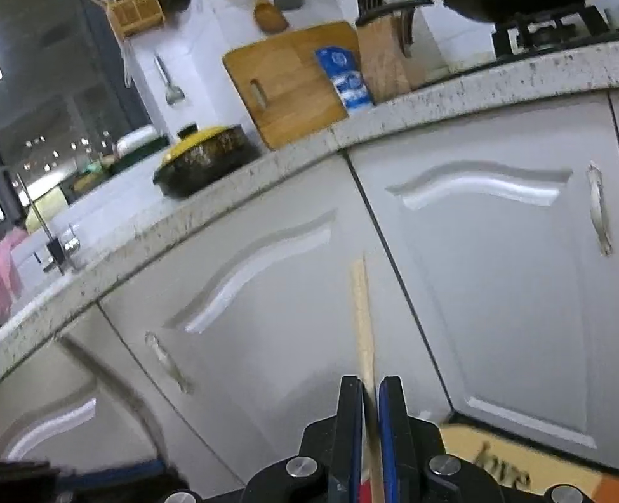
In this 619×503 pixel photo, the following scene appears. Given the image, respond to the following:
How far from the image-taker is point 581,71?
275 millimetres

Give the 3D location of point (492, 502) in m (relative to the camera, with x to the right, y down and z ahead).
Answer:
(0.035, 0.049, 0.059)

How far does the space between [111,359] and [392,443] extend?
513 mm

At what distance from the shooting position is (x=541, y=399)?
1.934 ft

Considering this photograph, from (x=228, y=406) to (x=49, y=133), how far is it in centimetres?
101.1

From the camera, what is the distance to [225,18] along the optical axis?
0.851 metres

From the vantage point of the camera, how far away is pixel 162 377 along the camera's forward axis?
0.527 meters

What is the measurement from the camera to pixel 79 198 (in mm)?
944

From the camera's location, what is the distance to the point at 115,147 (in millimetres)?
993

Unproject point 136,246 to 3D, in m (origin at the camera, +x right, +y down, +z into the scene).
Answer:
(-0.230, -0.011, 0.483)

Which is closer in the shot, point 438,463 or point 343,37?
point 438,463

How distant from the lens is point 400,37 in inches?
32.91

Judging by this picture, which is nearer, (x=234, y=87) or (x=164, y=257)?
(x=164, y=257)

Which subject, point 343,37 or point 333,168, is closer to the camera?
point 333,168

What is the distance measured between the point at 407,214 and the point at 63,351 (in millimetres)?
570

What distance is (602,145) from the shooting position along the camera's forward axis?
1.025ft

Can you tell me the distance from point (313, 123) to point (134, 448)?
800mm
